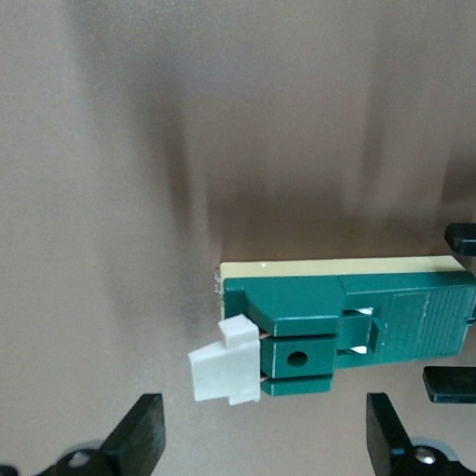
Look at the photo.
1. If I want the fingers aimed exactly at the narrow dark-green rectangular load switch near [328, 315], how do I shift them without going forward in cm?
2.5 cm right, then 3.8 cm up
2. How far forward along the gripper's axis does the narrow dark-green rectangular load switch near [328, 315] sit relative to the gripper's fingertips in cm?
about 0.5 cm
